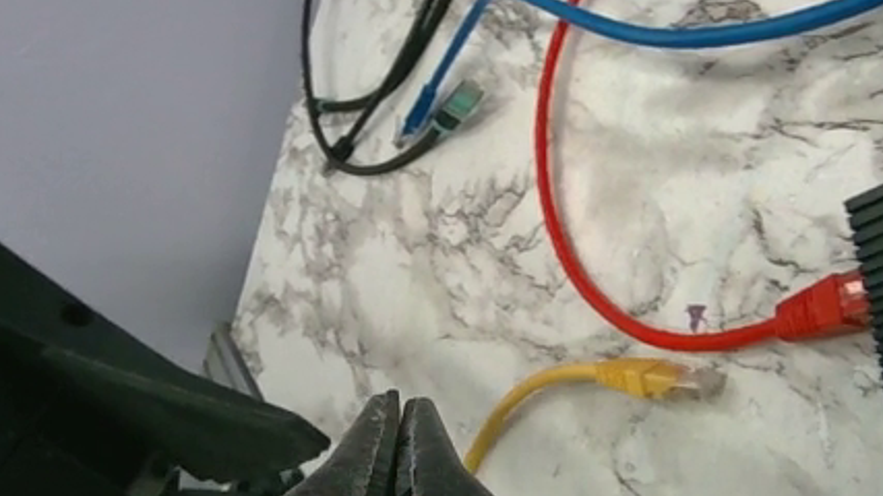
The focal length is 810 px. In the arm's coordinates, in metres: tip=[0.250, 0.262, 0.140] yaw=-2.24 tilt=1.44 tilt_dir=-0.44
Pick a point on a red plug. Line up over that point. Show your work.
Red plug: at (832, 304)
Going straight down, the gripper lands at: (838, 487)
Error right in the image ≈ 0.020 m
Error up in the image ≈ 0.040 m
Image right, in the arm's axes = (cos(yaw), sin(yaw)) = (cos(-2.24), sin(-2.24)) = (-0.620, -0.784)
Image up, in the arm's axes = (-sin(yaw), cos(yaw)) = (0.784, -0.620)
Move = error right × image right + error up × image up = 0.020 × (-0.620, -0.784) + 0.040 × (0.784, -0.620) = (0.019, -0.040) m
Target = tip + move = (0.250, 0.262) + (0.019, -0.040) = (0.269, 0.222) m
Length of the move = √(0.019² + (-0.040)²) = 0.044 m
Already lined up (within 0.02 m)? 0.044 ≥ 0.02, so no
